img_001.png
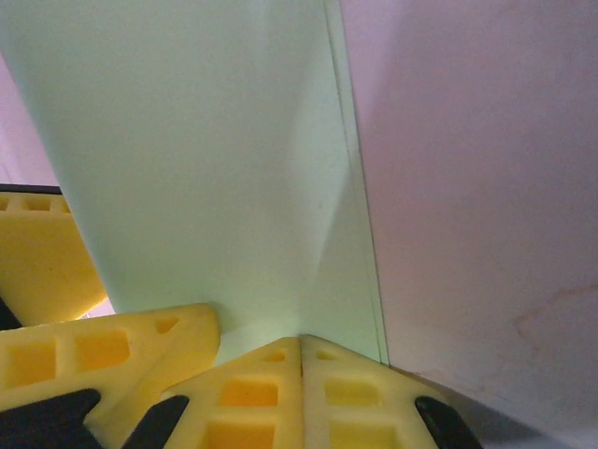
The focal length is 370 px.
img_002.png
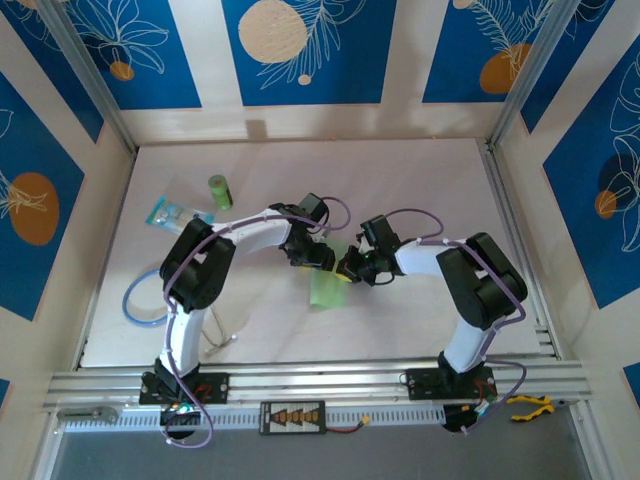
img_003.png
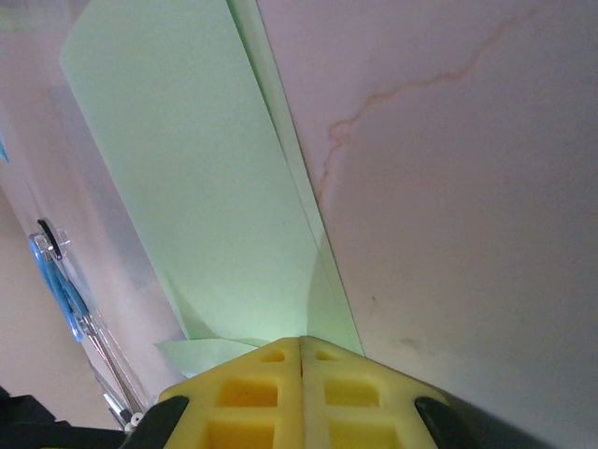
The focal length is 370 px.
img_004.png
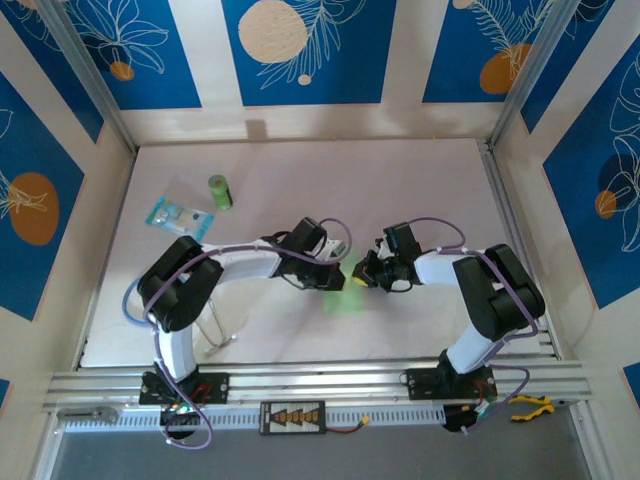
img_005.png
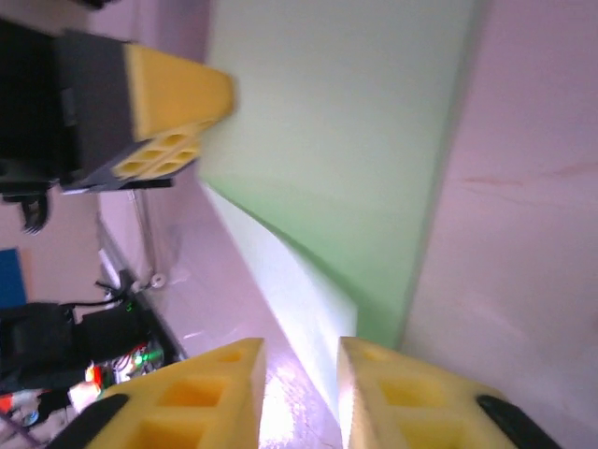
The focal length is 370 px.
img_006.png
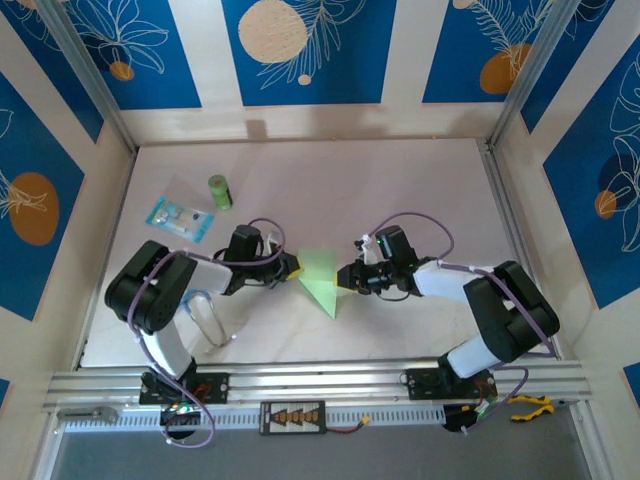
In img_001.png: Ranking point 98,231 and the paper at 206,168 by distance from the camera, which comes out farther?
point 98,231
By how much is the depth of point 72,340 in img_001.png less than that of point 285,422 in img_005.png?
5.1 in
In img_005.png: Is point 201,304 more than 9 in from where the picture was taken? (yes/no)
yes
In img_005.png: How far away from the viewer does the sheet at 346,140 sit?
5.3 in
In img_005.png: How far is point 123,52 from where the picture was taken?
5.2 in
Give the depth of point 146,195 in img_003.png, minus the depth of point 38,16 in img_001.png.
2.0 in
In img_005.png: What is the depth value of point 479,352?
4.1 in
